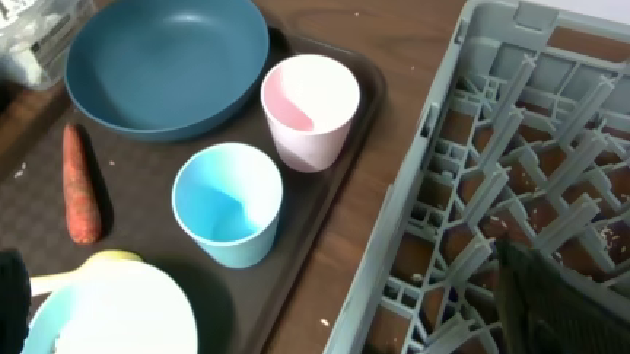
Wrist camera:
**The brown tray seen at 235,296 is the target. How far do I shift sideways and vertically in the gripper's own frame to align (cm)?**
1.4 cm to the left, 20.6 cm down

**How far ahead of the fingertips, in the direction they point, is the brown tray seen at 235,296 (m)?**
0.200 m

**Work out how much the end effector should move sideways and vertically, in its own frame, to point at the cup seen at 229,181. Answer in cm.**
1.9 cm to the left, 12.6 cm down

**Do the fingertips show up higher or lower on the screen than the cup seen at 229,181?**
lower

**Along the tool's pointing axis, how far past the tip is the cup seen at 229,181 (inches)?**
9.3 in

